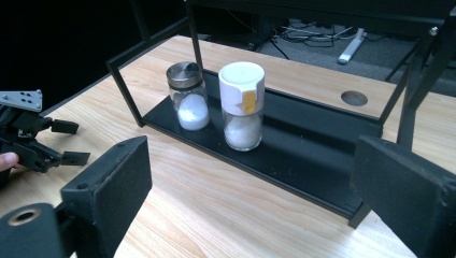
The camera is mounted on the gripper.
[INFO] real length of the white-lidded jar near (241,75): 13.3 cm
[INFO] the metal lid near (184,73) measured width: 5.2 cm
[INFO] the black rack near (301,158) to the white-lidded jar near (241,75) straight line: 16.0 cm
[INFO] the black rack near (301,158)/the white-lidded jar near (241,75) farther from lens: The black rack
[INFO] the white-lidded jar near (241,75) real width: 5.5 cm
